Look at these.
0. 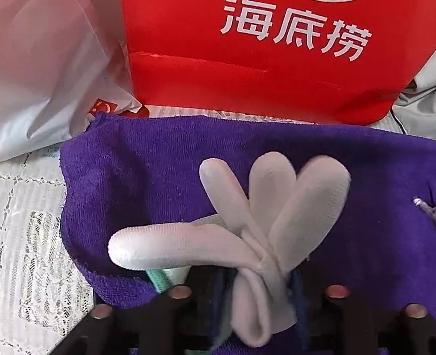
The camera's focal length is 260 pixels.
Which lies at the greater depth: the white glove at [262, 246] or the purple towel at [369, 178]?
The purple towel is farther.
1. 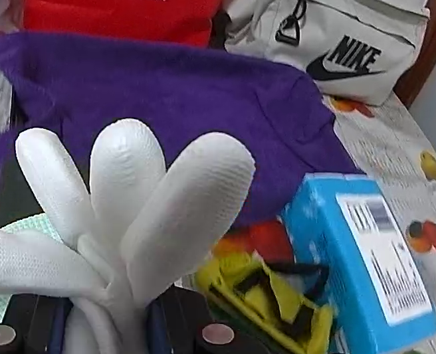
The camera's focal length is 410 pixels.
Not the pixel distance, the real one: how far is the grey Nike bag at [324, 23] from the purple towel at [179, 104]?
Around 9.1 inches, point to point.
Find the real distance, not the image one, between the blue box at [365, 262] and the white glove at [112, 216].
~9.8 inches
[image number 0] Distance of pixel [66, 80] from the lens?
That's 5.9 inches.
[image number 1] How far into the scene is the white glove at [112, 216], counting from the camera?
The white glove at [112, 216] sits about 3.7 inches away.
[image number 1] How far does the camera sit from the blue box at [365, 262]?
The camera is 11.6 inches from the blue box at [365, 262].
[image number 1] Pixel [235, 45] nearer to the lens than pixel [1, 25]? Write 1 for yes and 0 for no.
0
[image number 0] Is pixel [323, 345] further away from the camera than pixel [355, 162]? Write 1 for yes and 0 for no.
0
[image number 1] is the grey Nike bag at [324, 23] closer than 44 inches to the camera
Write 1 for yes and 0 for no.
1
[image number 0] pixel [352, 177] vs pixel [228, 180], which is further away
That's pixel [352, 177].
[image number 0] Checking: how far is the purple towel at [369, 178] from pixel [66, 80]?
That's roughly 9.6 inches.
